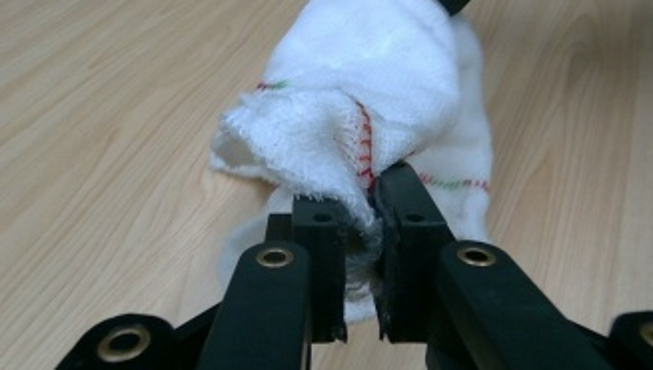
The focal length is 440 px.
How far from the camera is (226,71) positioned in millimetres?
294

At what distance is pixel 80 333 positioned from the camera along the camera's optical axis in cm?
18.0

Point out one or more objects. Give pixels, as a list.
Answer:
- cloth [366,73]

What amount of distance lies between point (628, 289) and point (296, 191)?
6.61 inches

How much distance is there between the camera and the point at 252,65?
0.297m

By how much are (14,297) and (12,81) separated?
17.7 cm

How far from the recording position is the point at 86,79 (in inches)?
11.58

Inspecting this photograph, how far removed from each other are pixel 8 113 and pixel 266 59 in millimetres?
169

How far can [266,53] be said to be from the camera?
0.305m

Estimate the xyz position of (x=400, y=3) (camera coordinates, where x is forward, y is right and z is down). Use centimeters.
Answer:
(15.5, 2.6, -6.4)

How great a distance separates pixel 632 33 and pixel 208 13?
30.8cm

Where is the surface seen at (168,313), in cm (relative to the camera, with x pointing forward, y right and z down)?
(18.5, -6.9, 5.6)

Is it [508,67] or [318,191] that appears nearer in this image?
[318,191]

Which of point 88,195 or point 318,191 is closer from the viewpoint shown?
point 318,191

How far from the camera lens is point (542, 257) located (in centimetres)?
19.7

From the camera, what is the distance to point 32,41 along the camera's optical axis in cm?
32.8

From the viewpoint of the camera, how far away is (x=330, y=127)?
104 mm

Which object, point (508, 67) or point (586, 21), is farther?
point (586, 21)
